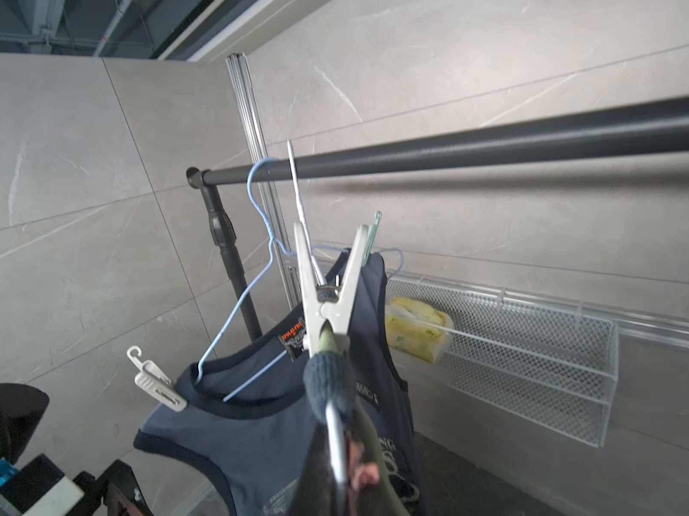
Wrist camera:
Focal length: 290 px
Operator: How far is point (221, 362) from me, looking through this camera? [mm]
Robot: approximately 338 mm
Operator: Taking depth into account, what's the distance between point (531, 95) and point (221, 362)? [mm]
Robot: approximately 517 mm
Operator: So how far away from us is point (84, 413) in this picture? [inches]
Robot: approximately 23.2 in
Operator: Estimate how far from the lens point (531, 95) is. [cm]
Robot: approximately 39.6 cm
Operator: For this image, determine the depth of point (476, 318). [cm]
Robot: approximately 54.9 cm
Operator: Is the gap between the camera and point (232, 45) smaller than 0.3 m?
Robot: nope
